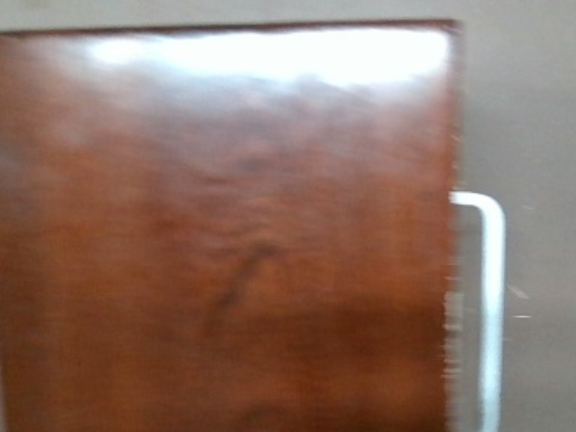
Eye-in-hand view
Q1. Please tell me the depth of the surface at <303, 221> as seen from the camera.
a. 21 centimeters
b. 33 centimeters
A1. b

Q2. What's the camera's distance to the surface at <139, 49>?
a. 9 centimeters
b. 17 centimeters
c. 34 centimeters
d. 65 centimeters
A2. c

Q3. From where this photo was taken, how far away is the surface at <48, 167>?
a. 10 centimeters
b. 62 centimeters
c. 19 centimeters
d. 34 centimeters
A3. d

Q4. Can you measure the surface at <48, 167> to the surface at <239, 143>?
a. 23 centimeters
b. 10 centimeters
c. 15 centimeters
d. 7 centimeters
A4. b

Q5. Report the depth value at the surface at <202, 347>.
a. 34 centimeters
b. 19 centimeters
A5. a

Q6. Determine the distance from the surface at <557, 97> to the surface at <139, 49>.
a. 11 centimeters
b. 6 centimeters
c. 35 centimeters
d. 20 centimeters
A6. c

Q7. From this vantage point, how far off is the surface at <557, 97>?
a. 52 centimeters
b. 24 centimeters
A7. a

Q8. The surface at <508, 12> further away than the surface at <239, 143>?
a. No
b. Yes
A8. b

